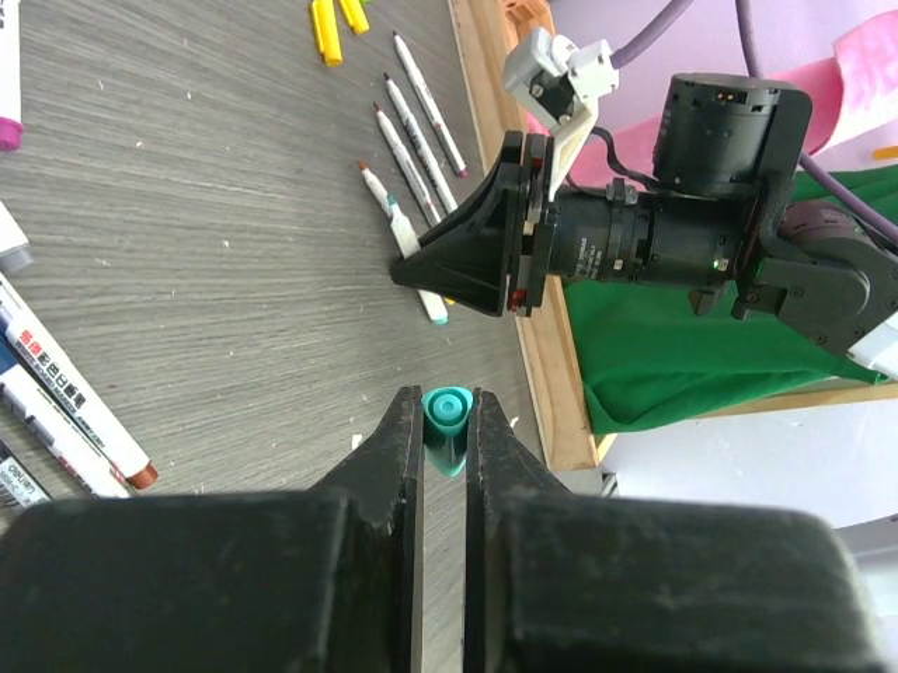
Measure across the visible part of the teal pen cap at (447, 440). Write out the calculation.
Physical size: about 2.1 cm
Edges: (447, 387), (447, 474)
Apparent size = 474 - 387 = 87 px
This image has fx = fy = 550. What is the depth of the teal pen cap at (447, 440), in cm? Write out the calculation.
Distance from the camera = focal length * physical size / apparent size = 550 * 2.1 / 87 = 13.3 cm
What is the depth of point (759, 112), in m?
0.270
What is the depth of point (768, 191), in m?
0.287
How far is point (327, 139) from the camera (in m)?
0.344
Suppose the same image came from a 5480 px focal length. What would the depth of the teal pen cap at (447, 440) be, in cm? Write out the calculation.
Distance from the camera = focal length * physical size / apparent size = 5480 * 2.1 / 87 = 132.3 cm
